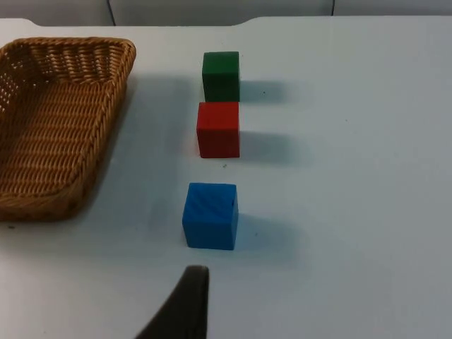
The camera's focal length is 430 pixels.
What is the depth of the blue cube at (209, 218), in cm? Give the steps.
True size ≈ 6.8 cm
Opposite edges: (209, 248), (211, 183)
Size in pixels = √((211 - 209)² + (248 - 183)²) = 65 px
Distance = focal length × true size / size in pixels = 430 × 6.8 / 65 = 45.0 cm
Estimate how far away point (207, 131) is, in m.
0.502
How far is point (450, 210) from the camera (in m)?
0.463
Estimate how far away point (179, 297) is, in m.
0.095
